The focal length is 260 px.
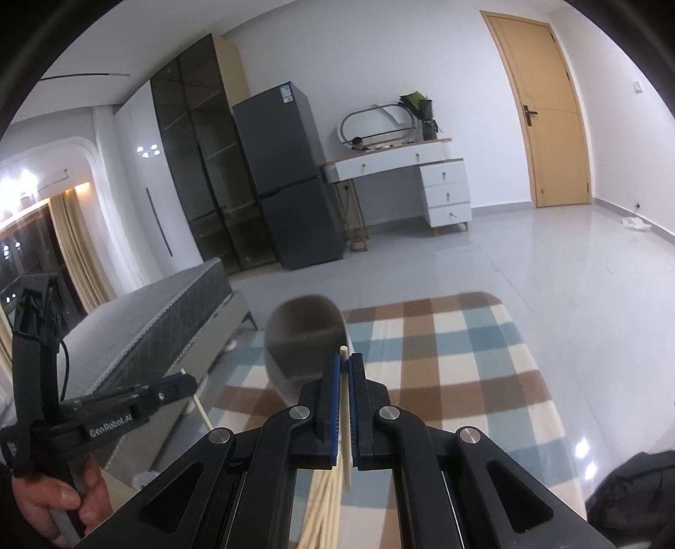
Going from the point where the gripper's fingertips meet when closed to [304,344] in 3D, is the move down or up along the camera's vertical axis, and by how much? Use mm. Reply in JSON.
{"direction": "down", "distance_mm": 26}

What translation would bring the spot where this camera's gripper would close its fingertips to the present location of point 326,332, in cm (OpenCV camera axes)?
(-2.2, 1.0, 17.2)

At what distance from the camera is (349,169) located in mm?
1610

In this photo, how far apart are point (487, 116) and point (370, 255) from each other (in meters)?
1.665

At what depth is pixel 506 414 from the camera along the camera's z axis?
0.876 feet

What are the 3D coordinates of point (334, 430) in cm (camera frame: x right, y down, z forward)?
(-0.3, 4.1, 7.1)

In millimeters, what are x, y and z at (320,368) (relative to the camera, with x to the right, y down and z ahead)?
(-29, 95, 315)

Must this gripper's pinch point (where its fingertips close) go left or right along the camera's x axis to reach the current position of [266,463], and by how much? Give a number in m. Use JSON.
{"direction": "left", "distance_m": 0.020}

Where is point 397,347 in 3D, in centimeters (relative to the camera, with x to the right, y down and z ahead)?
(9.6, 9.8, 45.4)

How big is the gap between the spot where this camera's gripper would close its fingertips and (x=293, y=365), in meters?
0.207

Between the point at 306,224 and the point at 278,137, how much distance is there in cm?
66.7

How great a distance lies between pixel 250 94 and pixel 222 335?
213.4cm

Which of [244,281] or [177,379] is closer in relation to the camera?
[177,379]

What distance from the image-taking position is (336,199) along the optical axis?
6.513 ft

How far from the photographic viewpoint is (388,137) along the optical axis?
6.002ft

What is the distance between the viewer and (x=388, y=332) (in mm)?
498

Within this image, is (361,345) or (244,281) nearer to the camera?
(361,345)

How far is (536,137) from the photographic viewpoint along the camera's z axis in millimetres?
1599

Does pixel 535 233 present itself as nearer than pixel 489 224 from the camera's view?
Yes

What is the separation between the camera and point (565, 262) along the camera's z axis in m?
1.058

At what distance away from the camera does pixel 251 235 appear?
199.6cm

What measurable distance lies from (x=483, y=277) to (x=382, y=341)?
3.206ft

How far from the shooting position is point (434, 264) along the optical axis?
1.475 meters

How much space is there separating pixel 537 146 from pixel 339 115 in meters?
1.868

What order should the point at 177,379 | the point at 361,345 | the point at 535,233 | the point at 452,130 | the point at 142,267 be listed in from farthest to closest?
the point at 142,267, the point at 452,130, the point at 535,233, the point at 361,345, the point at 177,379

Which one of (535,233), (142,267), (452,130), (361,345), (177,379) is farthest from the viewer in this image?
(142,267)

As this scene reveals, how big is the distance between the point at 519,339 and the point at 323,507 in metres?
0.392
